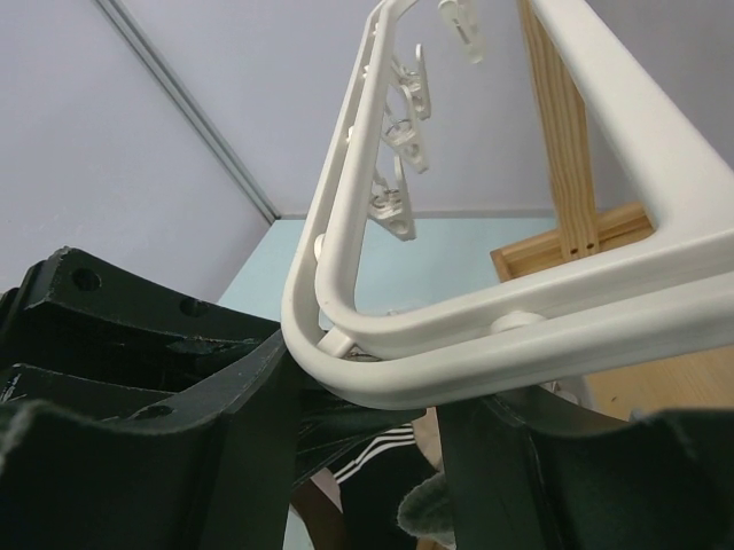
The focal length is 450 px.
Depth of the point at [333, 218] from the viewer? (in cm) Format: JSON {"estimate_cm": 14.7}
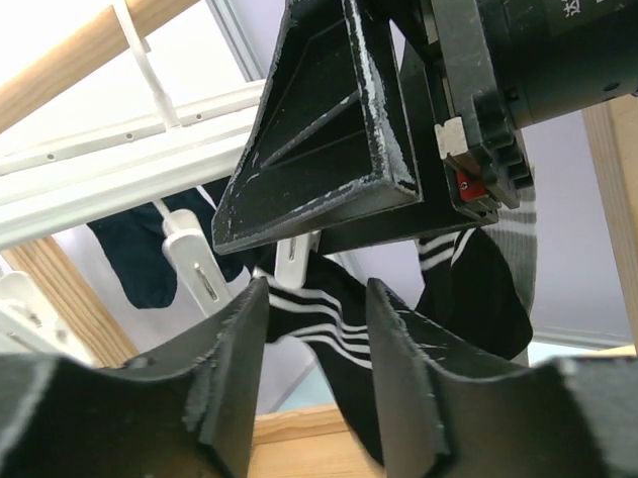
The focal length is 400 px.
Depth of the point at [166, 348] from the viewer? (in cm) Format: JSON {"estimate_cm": 8.5}
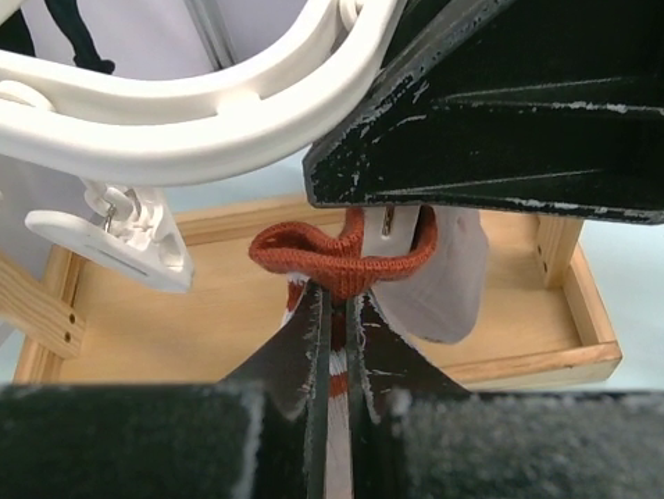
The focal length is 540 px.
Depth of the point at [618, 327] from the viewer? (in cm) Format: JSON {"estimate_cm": 51.8}
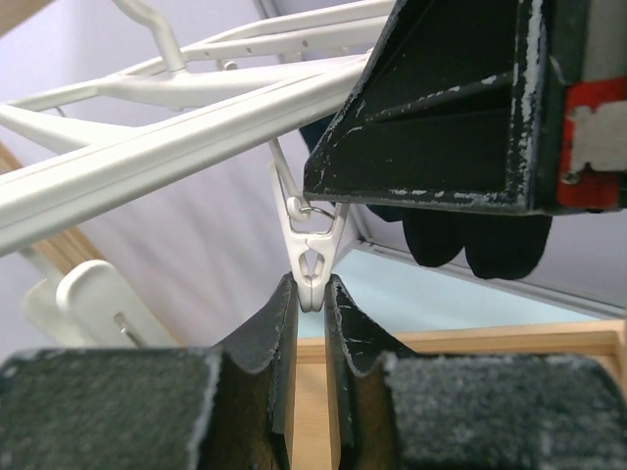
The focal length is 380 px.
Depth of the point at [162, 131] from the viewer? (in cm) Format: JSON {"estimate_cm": 10.6}
